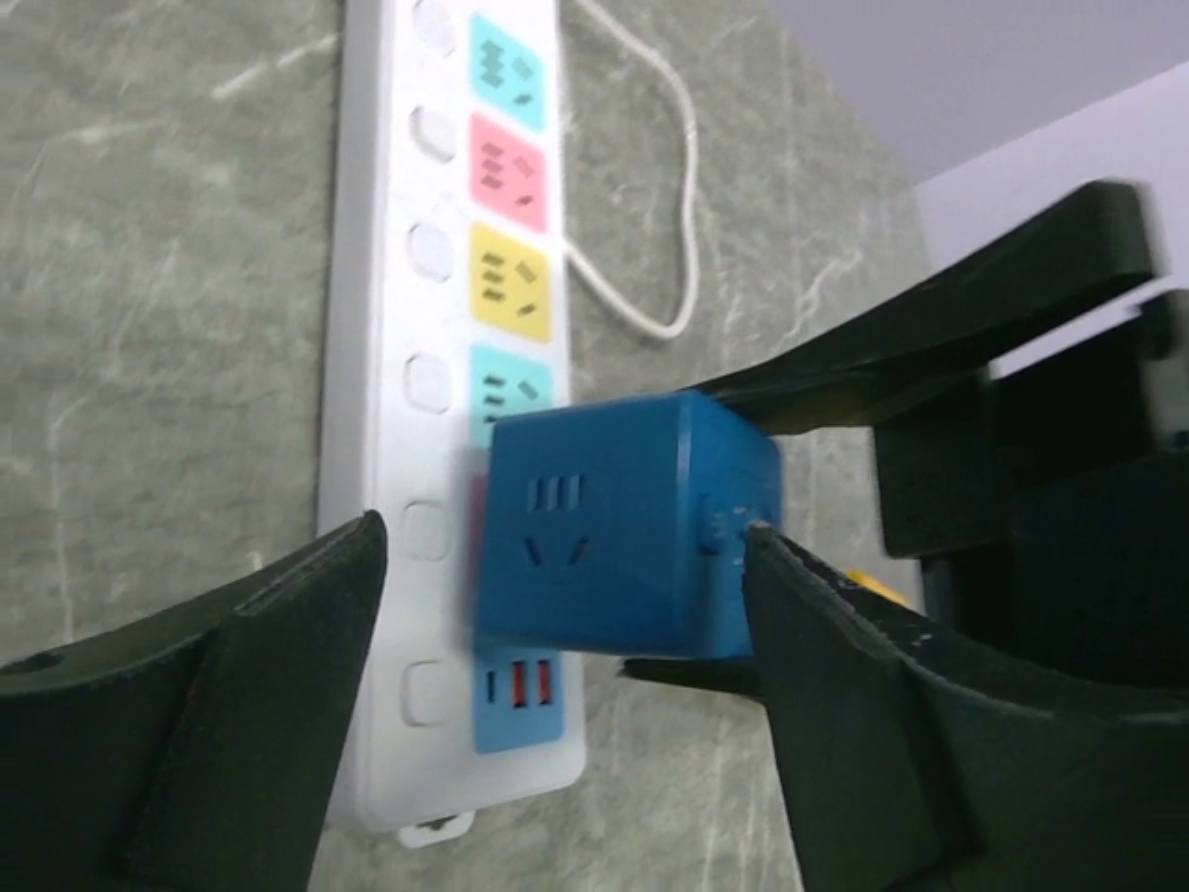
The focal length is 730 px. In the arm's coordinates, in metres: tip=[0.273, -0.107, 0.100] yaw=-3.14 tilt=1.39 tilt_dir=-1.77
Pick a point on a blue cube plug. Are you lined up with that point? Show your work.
Blue cube plug: pixel (625, 502)
Going straight down, the gripper lands at: (397, 582)
Gap right in the image ≈ 0.016 m
Gap up in the image ≈ 0.011 m
Image right, in the arm's axes = (cos(yaw), sin(yaw)) = (cos(-3.14), sin(-3.14)) = (-1.000, -0.002)
Image up, in the arm's axes = (-sin(yaw), cos(yaw)) = (0.002, -1.000)
Move = gap right × image right + gap up × image up = 0.016 × (-1.000, -0.002) + 0.011 × (0.002, -1.000) = (-0.016, -0.011) m
New position = tip + move = (0.273, -0.107) + (-0.016, -0.011) = (0.257, -0.118) m
Distance to move = √((-0.016)² + (-0.011)²) = 0.019 m
Lined up (within 0.02 m)? 0.019 < 0.02, so yes
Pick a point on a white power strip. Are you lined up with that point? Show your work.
White power strip: pixel (448, 342)
Going straight down, the gripper lands at: (397, 582)
Gap right in the image ≈ 0.004 m
Gap up in the image ≈ 0.071 m
Image right, in the arm's axes = (cos(yaw), sin(yaw)) = (cos(-3.14), sin(-3.14)) = (-1.000, -0.002)
Image up, in the arm's axes = (-sin(yaw), cos(yaw)) = (0.002, -1.000)
Move = gap right × image right + gap up × image up = 0.004 × (-1.000, -0.002) + 0.071 × (0.002, -1.000) = (-0.004, -0.071) m
New position = tip + move = (0.273, -0.107) + (-0.004, -0.071) = (0.269, -0.178) m
Distance to move = √((-0.004)² + (-0.071)²) = 0.071 m
Lined up (within 0.02 m)? 0.071 ≥ 0.02, so no
